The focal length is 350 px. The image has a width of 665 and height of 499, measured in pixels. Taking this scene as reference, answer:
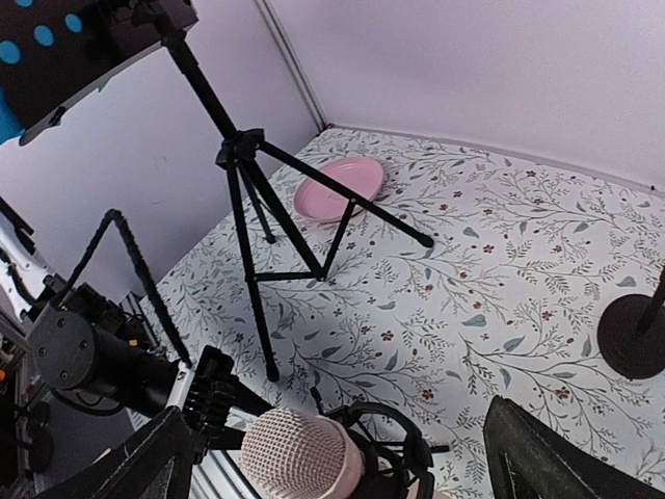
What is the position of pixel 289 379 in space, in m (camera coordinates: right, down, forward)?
(-0.063, 0.190, 0.481)

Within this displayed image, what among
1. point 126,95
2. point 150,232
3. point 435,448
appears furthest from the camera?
point 150,232

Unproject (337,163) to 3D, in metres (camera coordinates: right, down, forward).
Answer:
(0.008, -0.188, 0.782)

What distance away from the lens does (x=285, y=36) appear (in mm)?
841

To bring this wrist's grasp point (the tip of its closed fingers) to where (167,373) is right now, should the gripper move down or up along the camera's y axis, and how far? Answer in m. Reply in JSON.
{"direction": "down", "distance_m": 0.050}

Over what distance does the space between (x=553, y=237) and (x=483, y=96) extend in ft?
1.005

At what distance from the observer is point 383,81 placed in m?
0.747

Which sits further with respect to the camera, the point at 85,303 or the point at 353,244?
the point at 353,244

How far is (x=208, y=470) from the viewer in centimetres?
41.4

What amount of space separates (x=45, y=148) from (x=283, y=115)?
0.643 meters

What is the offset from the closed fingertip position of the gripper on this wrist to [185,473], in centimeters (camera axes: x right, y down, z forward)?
(-4.7, 1.7, -0.6)

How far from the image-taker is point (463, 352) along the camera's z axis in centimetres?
41.0

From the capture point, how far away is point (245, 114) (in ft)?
2.906

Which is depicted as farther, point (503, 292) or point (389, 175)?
point (389, 175)

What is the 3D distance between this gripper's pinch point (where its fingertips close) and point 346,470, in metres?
0.061

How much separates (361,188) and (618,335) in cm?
53.6

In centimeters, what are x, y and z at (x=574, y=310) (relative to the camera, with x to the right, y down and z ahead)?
(30.8, 8.0, 37.7)

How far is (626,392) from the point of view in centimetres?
28.1

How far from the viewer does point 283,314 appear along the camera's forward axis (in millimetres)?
572

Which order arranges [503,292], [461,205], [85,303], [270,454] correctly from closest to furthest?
1. [270,454]
2. [85,303]
3. [503,292]
4. [461,205]

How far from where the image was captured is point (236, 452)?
42.2 centimetres

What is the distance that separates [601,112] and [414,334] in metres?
0.470

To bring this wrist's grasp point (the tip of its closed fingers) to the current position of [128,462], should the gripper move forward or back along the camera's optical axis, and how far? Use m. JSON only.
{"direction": "back", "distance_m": 0.032}

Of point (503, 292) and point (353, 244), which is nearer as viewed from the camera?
point (503, 292)

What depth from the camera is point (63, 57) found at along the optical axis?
0.202 meters

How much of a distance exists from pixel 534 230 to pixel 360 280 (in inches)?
11.34

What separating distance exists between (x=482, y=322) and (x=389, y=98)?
575 mm
